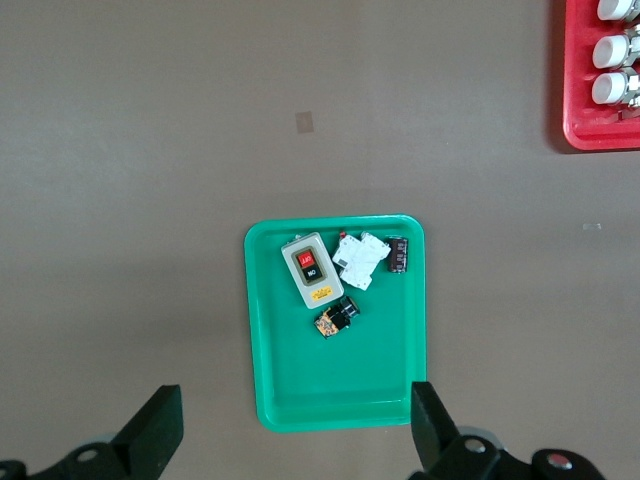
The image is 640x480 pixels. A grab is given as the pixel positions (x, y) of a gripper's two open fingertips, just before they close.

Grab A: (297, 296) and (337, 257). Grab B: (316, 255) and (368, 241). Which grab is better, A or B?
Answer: A

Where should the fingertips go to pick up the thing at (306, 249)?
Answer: [[288, 277], [337, 256]]

